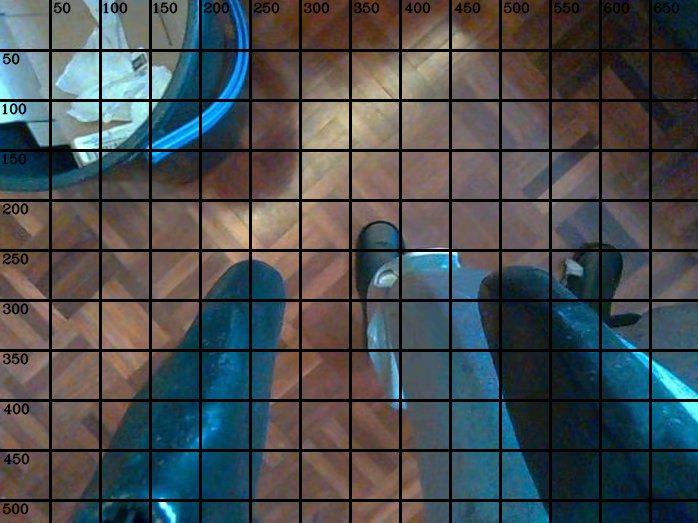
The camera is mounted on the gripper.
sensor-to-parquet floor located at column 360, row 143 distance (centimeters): 61
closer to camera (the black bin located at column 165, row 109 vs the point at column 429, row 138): black bin located at column 165, row 109
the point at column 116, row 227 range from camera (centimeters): 63
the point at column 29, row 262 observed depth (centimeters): 64
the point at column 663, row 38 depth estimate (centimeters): 59
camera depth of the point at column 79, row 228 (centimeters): 64
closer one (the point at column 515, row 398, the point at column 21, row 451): point at column 515, row 398
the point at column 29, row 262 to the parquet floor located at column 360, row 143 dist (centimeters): 51
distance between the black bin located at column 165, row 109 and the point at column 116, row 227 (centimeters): 37
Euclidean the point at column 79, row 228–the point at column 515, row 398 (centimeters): 69
